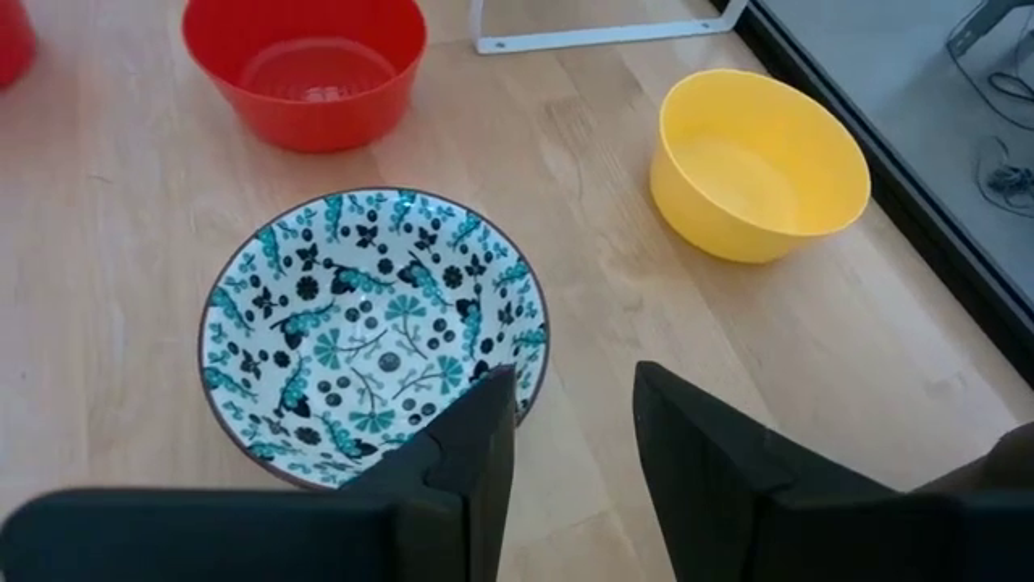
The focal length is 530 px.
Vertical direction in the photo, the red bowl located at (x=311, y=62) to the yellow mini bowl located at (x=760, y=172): down.
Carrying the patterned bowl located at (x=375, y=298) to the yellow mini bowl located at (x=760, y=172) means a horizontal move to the right in the frame.
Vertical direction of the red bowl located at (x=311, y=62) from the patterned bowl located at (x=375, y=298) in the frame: up
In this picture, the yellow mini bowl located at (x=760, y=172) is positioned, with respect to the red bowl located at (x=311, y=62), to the right.
